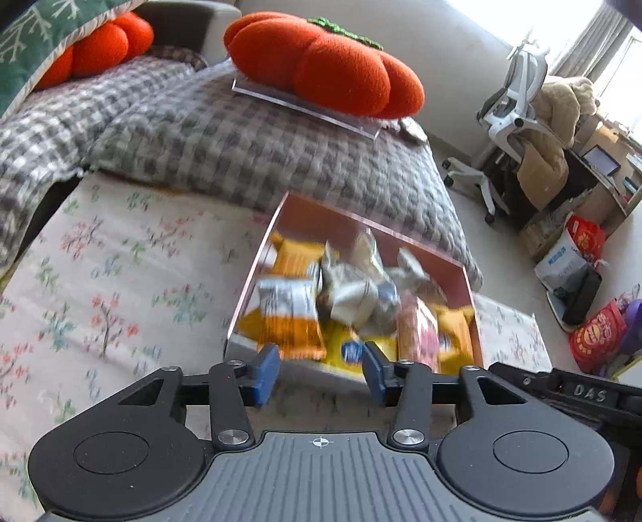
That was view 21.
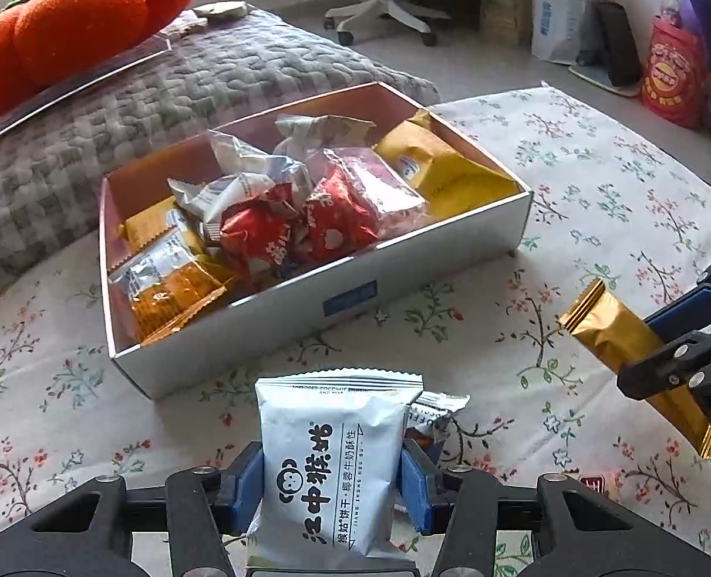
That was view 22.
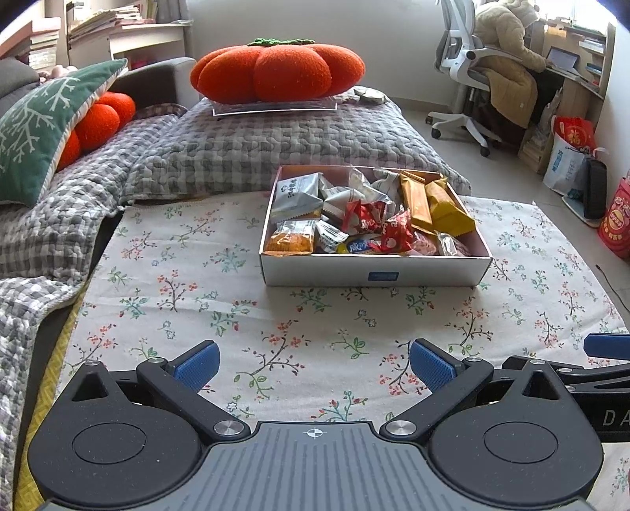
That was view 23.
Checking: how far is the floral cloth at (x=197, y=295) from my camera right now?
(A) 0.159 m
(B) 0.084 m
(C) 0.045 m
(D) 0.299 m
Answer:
D
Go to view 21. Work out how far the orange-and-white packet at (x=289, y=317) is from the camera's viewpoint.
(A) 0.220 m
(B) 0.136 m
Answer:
A
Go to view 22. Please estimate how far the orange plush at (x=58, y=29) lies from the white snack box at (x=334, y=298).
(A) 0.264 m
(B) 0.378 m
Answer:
B
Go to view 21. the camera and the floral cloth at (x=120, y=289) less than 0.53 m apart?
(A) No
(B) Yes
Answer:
B
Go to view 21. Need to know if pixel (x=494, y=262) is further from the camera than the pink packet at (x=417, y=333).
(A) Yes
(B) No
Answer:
A
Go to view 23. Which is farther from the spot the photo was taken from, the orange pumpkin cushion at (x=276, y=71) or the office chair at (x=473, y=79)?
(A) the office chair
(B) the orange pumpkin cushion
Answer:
A
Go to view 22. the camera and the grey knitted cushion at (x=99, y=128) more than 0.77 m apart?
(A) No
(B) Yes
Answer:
A
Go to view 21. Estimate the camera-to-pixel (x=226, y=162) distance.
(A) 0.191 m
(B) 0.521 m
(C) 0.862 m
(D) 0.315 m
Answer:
D
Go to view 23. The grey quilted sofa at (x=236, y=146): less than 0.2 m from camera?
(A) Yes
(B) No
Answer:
B
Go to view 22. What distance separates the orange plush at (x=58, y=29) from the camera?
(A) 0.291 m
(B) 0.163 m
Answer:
A
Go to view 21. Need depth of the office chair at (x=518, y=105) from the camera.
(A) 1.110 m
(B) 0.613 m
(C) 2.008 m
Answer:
A
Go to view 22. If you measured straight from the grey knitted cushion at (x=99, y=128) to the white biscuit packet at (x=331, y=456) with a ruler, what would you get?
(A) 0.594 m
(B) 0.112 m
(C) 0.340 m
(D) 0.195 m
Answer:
C
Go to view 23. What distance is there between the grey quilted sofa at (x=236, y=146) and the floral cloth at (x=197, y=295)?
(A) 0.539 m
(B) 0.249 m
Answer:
B
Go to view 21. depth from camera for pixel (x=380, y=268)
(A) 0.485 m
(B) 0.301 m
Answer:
B
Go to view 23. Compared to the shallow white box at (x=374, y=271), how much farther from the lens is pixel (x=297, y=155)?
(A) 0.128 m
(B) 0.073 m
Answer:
A
